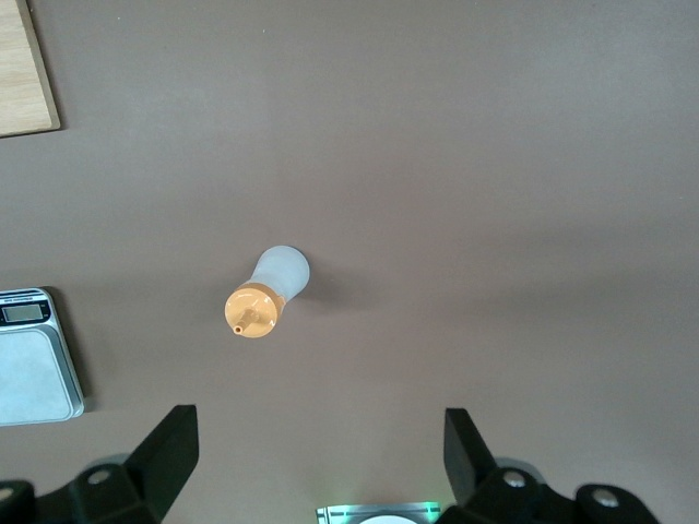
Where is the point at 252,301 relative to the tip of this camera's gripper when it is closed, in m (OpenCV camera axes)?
(-0.086, -0.023, 0.246)

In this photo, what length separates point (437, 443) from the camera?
631 millimetres

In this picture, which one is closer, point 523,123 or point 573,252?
point 523,123

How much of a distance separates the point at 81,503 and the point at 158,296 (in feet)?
1.765

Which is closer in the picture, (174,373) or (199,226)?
(199,226)

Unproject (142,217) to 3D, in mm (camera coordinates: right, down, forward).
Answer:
(-280, -62, 562)

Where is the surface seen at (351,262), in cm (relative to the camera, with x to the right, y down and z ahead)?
(-0.1, -0.2, 56.5)

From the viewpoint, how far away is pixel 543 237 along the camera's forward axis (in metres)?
0.544

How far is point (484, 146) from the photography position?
51.9 centimetres

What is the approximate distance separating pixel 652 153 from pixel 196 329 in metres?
0.638

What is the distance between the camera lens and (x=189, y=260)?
57.5 cm

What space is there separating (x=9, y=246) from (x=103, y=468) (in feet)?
2.074

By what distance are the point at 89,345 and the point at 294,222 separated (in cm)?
36.2

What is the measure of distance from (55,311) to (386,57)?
559 mm

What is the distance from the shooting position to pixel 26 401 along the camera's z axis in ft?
1.975

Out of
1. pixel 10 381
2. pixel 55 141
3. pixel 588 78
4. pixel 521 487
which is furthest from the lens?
pixel 10 381

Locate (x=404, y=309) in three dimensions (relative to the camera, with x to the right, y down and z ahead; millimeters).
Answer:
(71, 62, 578)

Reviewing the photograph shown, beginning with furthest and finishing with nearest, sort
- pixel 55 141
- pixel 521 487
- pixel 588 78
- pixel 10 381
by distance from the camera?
pixel 10 381, pixel 55 141, pixel 588 78, pixel 521 487

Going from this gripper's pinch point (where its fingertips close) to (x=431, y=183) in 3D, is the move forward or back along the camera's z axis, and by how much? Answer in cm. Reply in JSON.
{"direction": "forward", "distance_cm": 37.0}

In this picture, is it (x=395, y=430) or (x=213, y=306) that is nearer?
(x=213, y=306)

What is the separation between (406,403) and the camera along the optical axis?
616 millimetres

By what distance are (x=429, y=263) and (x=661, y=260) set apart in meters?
0.300

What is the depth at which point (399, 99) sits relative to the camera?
1.672 feet

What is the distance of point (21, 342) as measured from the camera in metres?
0.579

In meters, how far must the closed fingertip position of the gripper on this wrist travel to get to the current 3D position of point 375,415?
0.490

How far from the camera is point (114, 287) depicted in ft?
1.936

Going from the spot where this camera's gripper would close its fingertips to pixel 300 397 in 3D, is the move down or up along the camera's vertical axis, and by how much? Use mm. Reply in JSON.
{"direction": "down", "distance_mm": 138}
